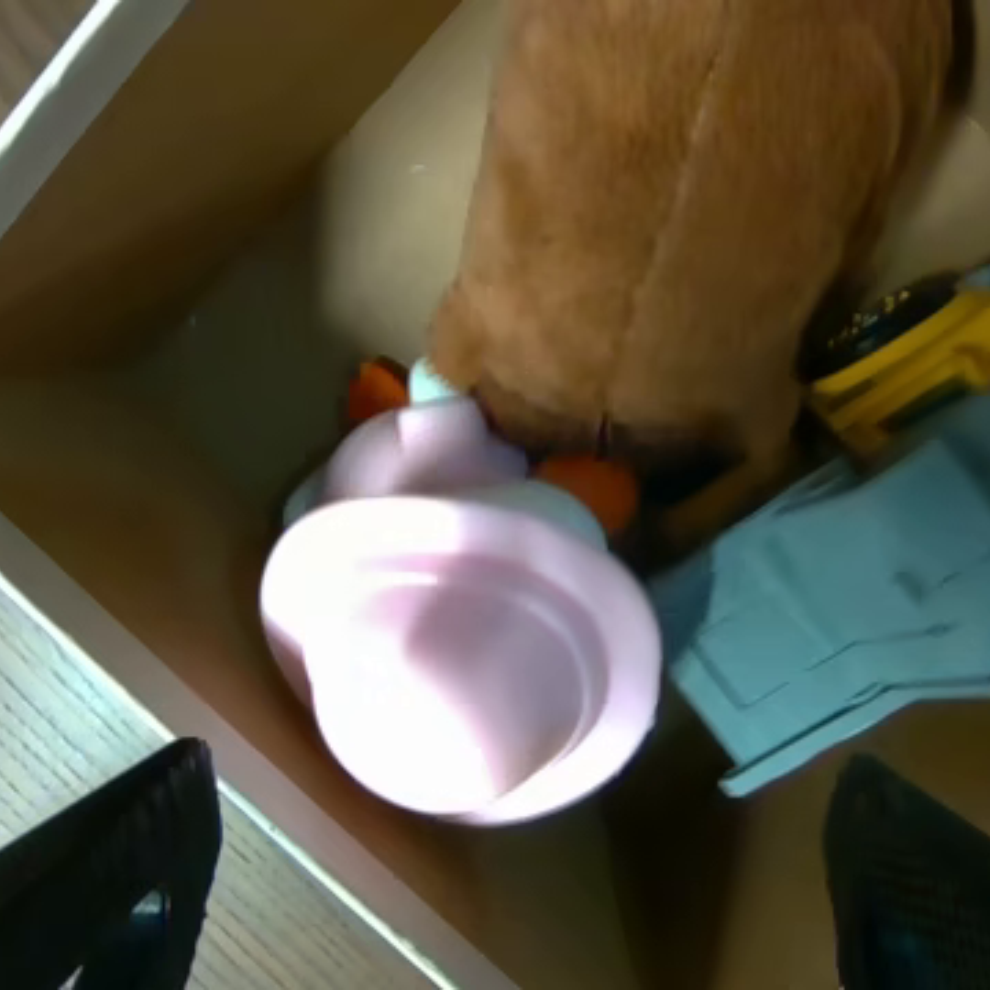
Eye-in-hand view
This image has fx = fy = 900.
Along the approach vector, what's the offset from the TCP to the brown plush at (710, 125) (inches)? 2.6
Left or right: which way must the jaws travel to line up with the brown plush at (710, 125)? right
Point the gripper at the brown plush at (710, 125): going by the camera picture, up or down? up
